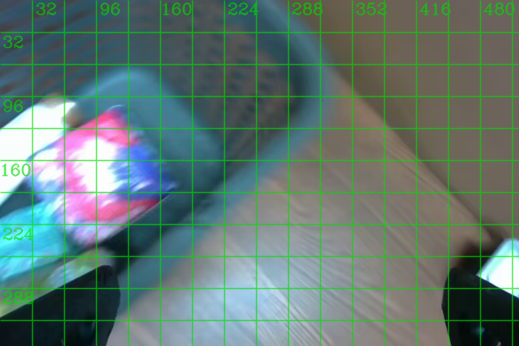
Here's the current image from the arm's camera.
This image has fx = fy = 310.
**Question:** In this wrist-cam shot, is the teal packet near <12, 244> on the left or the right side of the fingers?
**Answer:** left

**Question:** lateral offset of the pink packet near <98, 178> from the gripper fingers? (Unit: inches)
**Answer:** 8.1 inches to the left or so.

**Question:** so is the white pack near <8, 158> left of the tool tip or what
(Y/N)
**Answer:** Y

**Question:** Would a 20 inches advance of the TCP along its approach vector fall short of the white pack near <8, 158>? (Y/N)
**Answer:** N

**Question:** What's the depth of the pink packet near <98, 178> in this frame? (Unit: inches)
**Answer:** Estimated at 14.1 inches.

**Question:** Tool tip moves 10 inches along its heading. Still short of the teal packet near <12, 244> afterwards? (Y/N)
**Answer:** N

